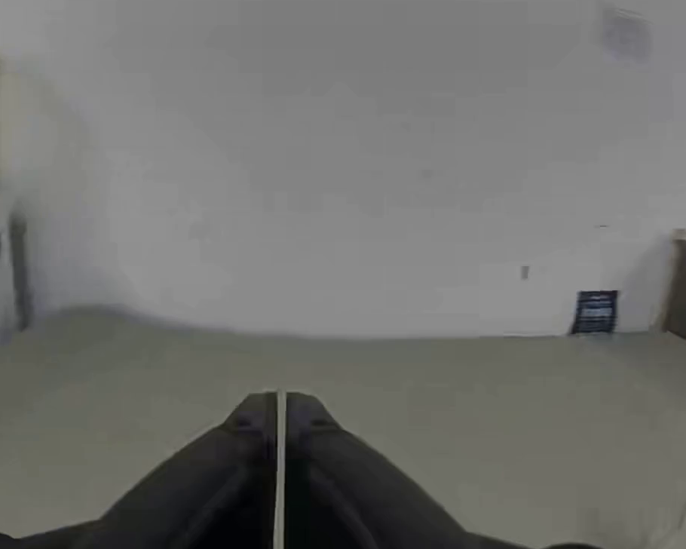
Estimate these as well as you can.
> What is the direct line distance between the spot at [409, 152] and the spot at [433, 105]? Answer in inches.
5.9 in or so.
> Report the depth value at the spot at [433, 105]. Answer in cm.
The depth is 109.8 cm.
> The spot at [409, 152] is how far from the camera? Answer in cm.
113.2 cm.
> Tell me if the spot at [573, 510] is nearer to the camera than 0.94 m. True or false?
True
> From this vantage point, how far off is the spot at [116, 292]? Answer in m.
It's roughly 1.200 m from the lens.
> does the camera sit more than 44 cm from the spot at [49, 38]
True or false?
True
